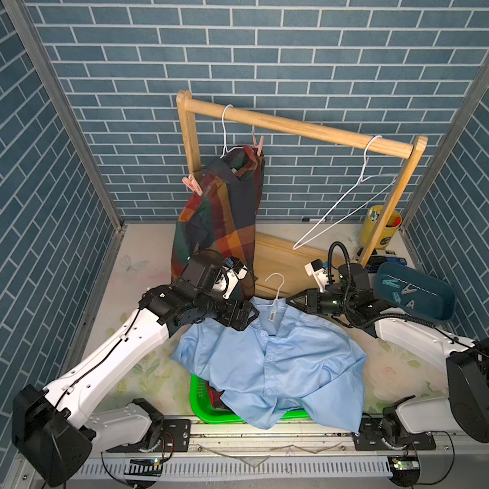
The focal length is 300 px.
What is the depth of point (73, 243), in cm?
96.8
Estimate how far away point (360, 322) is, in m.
0.66
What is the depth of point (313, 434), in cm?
76.7
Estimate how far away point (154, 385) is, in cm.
83.5
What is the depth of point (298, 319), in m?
0.80
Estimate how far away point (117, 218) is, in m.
1.23
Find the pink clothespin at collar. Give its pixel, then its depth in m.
(259, 146), 0.880 m
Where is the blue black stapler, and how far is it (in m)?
(372, 266), 1.067 m
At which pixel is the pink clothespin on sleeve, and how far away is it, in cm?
(191, 183), 66.4 cm
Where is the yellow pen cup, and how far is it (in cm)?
(375, 215), 108.3 cm
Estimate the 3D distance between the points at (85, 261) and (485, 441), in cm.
112.5
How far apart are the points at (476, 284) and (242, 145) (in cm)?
78.3
